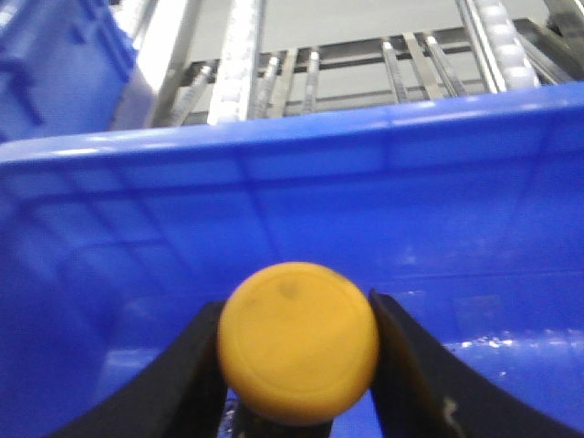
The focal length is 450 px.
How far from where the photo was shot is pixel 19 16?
0.35 metres

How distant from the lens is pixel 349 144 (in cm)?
21.1

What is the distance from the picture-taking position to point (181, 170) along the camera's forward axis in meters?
0.23

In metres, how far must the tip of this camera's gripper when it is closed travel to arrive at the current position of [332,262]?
0.18

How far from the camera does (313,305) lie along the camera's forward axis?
0.341 ft

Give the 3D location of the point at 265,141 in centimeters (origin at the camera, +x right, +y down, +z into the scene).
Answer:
(-1.1, -3.1, 21.1)

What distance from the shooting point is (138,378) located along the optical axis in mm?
79

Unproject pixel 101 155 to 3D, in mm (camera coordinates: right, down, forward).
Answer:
(-92, -26, 222)

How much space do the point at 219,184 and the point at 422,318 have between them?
17.0 cm

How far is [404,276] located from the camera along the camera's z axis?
31.6cm

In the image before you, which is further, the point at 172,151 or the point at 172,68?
the point at 172,68

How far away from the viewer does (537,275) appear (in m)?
0.31

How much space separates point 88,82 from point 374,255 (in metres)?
0.33

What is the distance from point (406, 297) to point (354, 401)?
234mm

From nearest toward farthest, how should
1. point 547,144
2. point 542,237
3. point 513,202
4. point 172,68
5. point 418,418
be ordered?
1. point 418,418
2. point 547,144
3. point 513,202
4. point 542,237
5. point 172,68

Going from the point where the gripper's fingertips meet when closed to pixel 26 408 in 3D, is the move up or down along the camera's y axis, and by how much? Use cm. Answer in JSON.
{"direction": "down", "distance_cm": 7.7}

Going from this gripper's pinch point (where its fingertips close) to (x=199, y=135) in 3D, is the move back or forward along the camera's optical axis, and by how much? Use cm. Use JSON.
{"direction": "forward", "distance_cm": 10.2}

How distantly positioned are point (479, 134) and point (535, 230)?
3.81 inches

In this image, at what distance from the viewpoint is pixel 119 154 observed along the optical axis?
8.70 inches

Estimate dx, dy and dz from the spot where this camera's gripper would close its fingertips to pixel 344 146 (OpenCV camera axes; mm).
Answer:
(23, -61, 96)

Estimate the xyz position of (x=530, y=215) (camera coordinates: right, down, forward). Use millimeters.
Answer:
(136, 4, 255)

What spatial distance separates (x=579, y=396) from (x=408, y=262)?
0.12m

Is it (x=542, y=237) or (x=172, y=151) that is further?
(x=542, y=237)

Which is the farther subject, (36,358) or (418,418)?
(36,358)

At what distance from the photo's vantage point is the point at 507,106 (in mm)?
198

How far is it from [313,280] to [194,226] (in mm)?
172

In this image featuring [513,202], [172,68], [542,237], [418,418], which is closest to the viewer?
[418,418]
